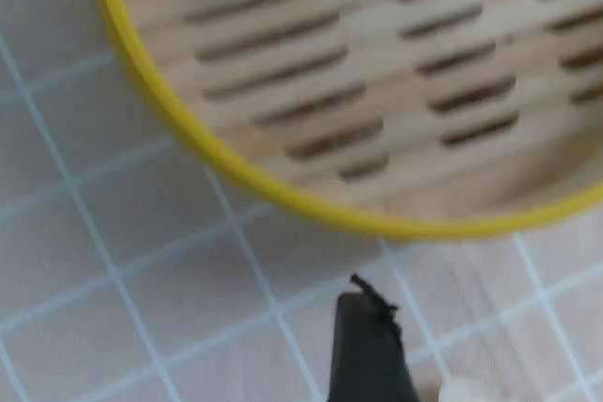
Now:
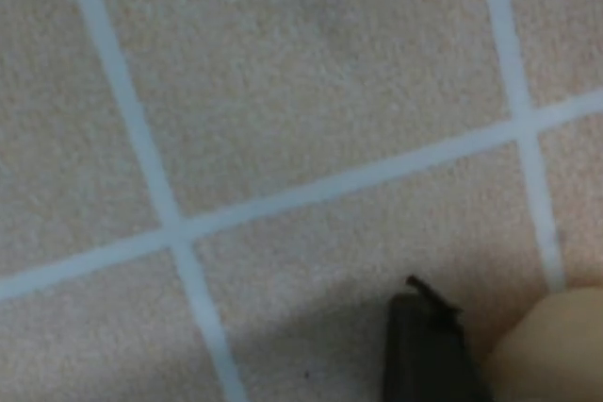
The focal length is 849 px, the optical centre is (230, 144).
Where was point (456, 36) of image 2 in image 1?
hidden
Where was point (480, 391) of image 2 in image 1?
on the gripper
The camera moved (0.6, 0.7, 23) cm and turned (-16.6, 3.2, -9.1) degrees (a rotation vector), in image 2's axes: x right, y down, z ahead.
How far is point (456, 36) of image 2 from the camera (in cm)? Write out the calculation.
Match in image 1: hidden, so can't triangulate
Estimated depth ≈ 11.2 cm
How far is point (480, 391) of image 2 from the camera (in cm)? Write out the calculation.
Match in image 1: it moves with the camera, so can't triangulate
Estimated depth ≈ 9.2 cm
